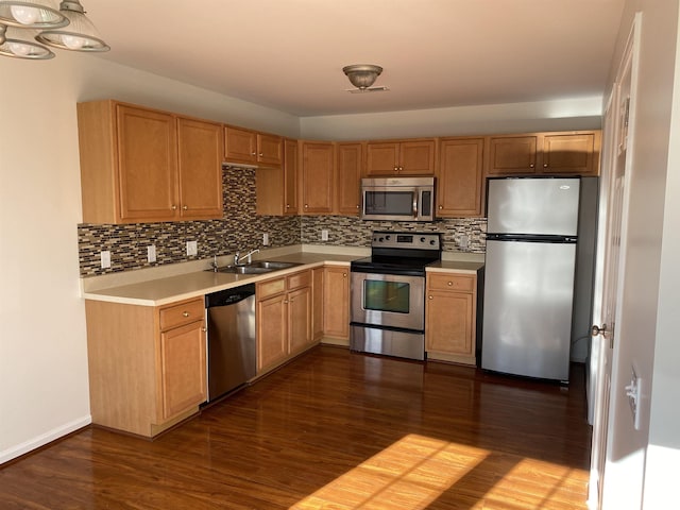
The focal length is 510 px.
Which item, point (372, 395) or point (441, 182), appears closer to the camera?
point (372, 395)

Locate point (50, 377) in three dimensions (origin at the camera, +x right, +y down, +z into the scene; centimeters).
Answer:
(-180, 76, 314)

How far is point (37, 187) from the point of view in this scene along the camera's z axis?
3.03 m

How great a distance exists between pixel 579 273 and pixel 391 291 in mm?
1672

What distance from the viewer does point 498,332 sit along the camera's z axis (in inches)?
171

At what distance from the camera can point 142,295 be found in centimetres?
321

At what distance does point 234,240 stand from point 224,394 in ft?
5.04

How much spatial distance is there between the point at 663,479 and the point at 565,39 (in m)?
2.67

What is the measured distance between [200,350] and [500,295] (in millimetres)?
2480

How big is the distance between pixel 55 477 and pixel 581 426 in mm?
3254

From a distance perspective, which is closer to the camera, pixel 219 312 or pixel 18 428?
pixel 18 428

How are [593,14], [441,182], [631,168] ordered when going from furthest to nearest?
1. [441,182]
2. [593,14]
3. [631,168]

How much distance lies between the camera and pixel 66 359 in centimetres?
324

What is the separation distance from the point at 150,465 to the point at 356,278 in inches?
103

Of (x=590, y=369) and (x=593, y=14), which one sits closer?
(x=593, y=14)

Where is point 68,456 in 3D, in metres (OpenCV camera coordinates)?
(-1.60, 1.19, 2.99)

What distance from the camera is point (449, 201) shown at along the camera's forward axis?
494 cm

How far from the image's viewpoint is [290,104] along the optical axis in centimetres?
505

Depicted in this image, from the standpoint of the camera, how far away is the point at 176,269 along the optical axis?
406 centimetres

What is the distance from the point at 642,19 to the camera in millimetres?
1605

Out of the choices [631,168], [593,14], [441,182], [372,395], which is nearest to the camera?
[631,168]

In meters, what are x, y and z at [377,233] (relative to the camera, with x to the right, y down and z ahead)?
(0.41, -0.24, 5.53)

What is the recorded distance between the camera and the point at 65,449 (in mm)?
3072
